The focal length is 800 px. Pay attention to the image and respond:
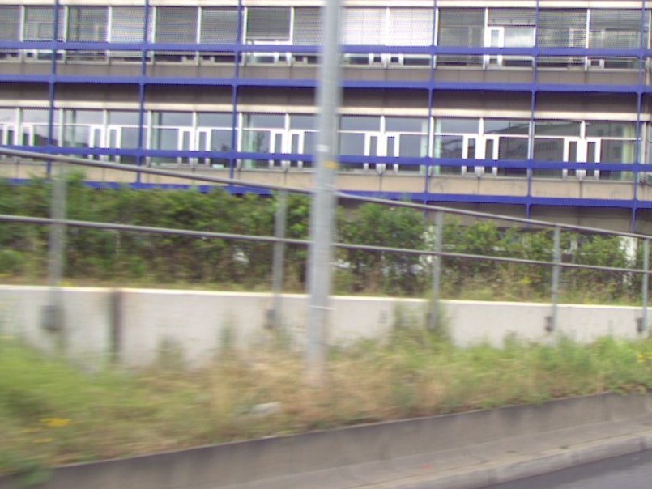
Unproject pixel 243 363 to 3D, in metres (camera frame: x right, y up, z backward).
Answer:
(-0.66, -0.94, -6.64)

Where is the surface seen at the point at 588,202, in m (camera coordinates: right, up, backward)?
(8.94, 1.39, -26.62)

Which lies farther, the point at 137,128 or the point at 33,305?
the point at 137,128

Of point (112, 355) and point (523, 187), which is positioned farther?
point (523, 187)

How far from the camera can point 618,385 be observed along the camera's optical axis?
25.1ft

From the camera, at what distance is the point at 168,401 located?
5.80 m

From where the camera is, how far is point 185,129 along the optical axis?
31.2m

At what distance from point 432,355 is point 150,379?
251cm

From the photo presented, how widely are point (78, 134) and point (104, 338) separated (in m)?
27.8

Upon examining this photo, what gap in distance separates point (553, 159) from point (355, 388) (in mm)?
22224

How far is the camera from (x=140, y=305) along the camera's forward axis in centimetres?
712

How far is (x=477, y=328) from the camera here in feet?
30.4

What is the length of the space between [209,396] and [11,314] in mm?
1740

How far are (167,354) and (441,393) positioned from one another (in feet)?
7.85

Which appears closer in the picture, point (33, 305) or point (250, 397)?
point (250, 397)

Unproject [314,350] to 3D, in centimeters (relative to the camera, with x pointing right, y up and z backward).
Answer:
(-8, -85, -675)

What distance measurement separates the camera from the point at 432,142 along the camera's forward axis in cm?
2879

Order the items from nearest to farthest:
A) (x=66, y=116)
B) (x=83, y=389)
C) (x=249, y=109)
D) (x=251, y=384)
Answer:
(x=83, y=389)
(x=251, y=384)
(x=249, y=109)
(x=66, y=116)

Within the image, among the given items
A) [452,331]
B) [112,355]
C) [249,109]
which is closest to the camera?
[112,355]

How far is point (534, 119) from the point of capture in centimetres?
2773

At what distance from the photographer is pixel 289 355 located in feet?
23.9

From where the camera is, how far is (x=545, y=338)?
9.82 metres

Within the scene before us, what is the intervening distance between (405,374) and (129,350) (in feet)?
7.75
